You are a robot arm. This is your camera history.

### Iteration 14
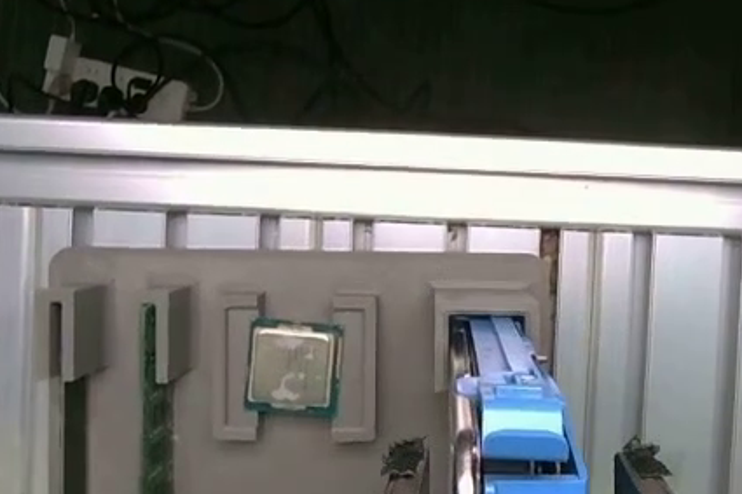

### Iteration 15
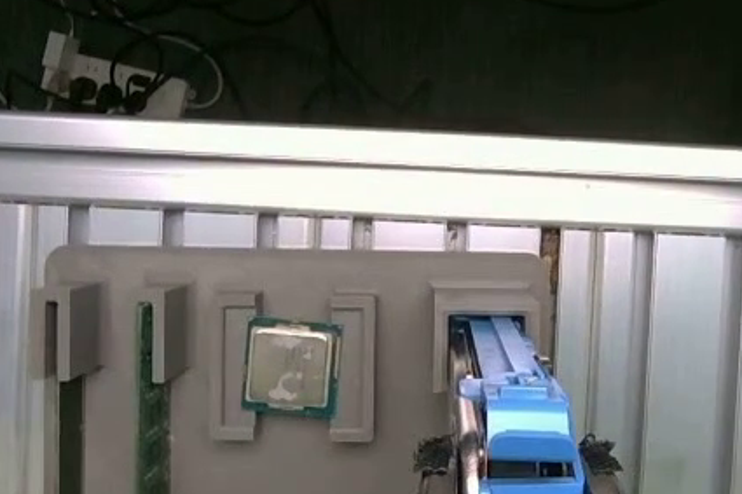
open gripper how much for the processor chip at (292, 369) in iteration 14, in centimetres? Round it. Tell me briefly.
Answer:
Just about 4 cm.
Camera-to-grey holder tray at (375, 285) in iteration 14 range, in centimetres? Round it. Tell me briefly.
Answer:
I'd estimate 28 cm.
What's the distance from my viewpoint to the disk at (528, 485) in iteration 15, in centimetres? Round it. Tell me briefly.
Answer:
Somewhere near 13 cm.
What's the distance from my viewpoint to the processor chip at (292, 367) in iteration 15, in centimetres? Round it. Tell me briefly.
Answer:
Close to 27 cm.
